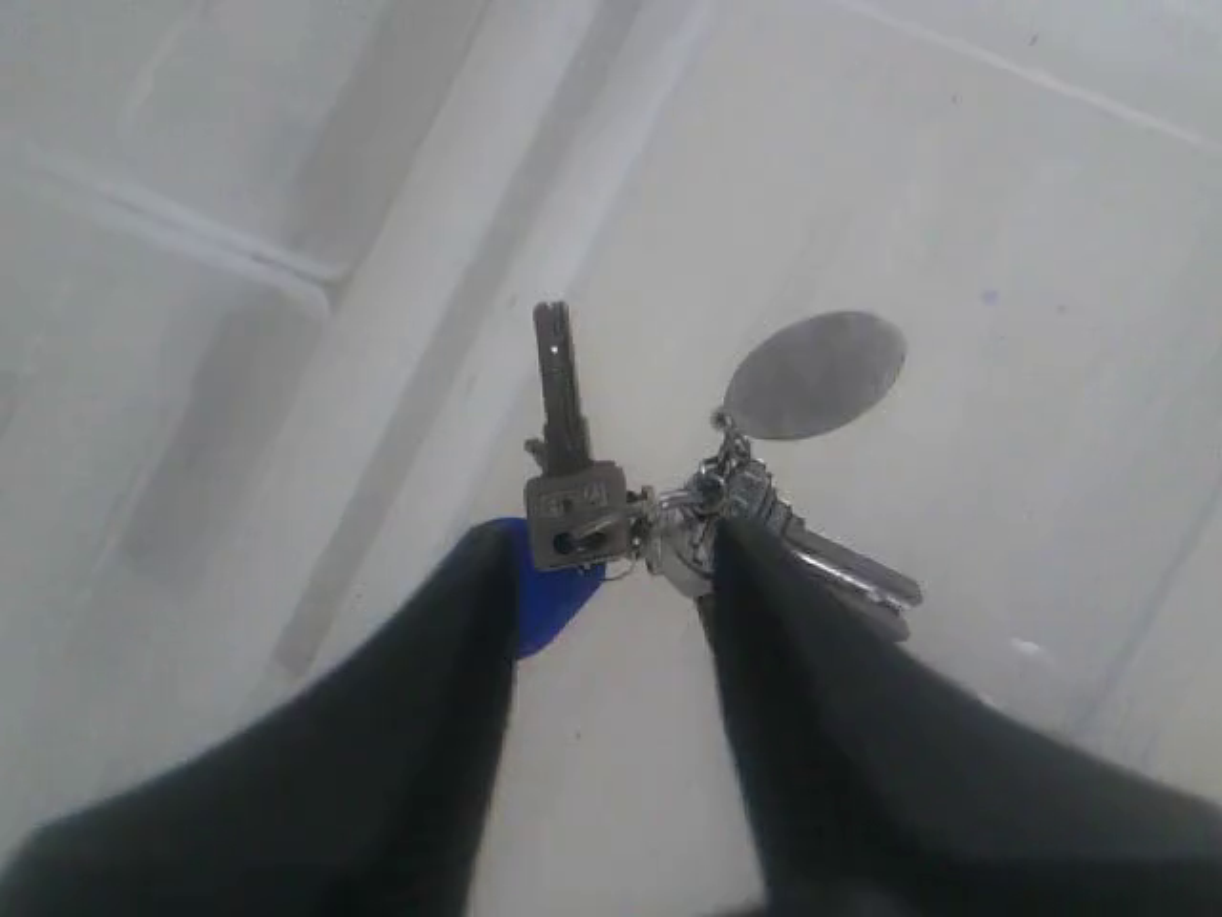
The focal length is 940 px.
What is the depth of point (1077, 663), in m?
0.25
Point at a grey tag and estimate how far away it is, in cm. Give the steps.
Pixel: (816, 375)
Edges: (730, 418), (902, 332)
Span in pixels = √((902 - 730)² + (418 - 332)²) = 192 px
Actual span ≈ 5.6 cm
Depth = focal length × actual span / span in pixels = 940 × 5.6 / 192 = 27.4 cm
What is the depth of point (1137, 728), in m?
0.24
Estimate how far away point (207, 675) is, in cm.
33.3
